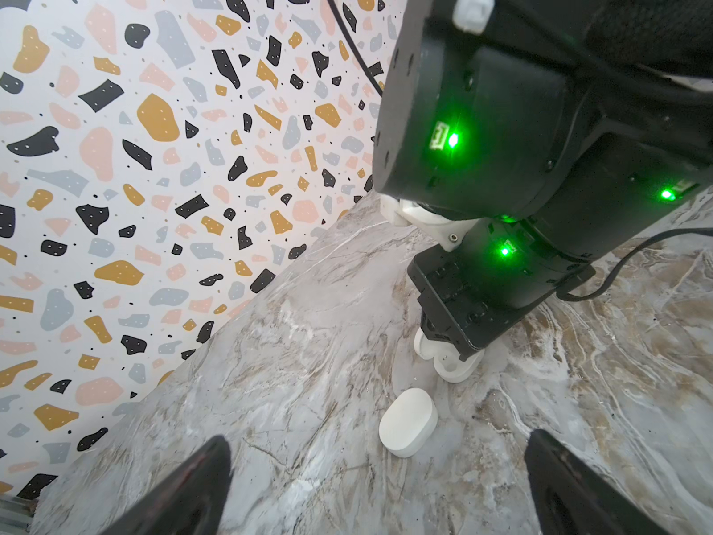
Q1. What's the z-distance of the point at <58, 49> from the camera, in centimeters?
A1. Roughly 46.6 centimeters.

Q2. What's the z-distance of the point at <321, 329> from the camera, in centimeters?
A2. Roughly 46.9 centimeters.

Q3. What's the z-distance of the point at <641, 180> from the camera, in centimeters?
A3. Roughly 9.9 centimeters.

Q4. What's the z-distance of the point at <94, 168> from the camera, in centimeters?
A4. Roughly 50.8 centimeters.

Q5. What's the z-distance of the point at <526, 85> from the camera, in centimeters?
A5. Roughly 8.3 centimeters.

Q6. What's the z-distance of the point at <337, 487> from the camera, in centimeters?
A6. Roughly 28.3 centimeters.

